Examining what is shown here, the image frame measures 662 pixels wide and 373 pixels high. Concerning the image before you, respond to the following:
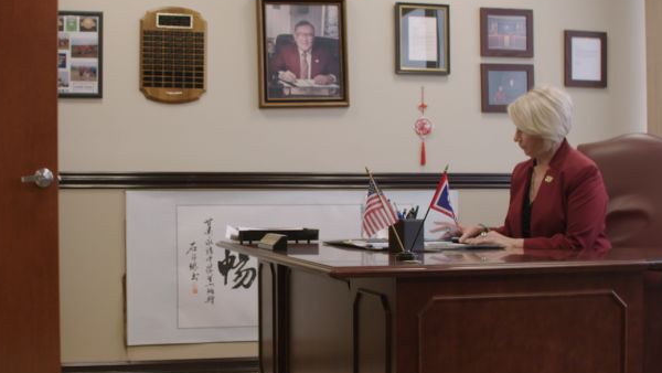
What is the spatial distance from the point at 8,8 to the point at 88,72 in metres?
0.49

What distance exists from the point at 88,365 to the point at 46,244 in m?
0.66

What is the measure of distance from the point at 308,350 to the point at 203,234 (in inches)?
58.0

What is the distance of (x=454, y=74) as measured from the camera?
4506 millimetres

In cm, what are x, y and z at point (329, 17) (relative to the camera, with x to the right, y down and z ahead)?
(-2, -89, 429)

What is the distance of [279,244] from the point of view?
2569mm

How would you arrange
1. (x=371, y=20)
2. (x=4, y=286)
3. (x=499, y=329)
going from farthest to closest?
(x=371, y=20)
(x=4, y=286)
(x=499, y=329)

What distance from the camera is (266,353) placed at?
10.7ft

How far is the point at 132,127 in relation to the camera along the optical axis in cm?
398

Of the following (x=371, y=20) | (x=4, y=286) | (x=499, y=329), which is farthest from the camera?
(x=371, y=20)

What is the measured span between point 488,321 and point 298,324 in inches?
38.9

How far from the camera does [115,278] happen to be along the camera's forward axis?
3945 mm

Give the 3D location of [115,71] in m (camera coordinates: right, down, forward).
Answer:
(-1.09, -0.59, 3.97)

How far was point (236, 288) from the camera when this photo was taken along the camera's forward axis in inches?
161

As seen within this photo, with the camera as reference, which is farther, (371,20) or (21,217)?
(371,20)

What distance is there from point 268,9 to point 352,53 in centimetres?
51

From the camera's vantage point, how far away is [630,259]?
2.16 meters

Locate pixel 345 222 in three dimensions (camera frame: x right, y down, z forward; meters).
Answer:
(0.07, 0.19, 4.27)

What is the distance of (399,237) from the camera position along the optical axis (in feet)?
7.45

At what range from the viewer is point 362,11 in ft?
14.3

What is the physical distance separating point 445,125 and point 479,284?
100 inches

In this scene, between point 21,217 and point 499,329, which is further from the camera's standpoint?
point 21,217
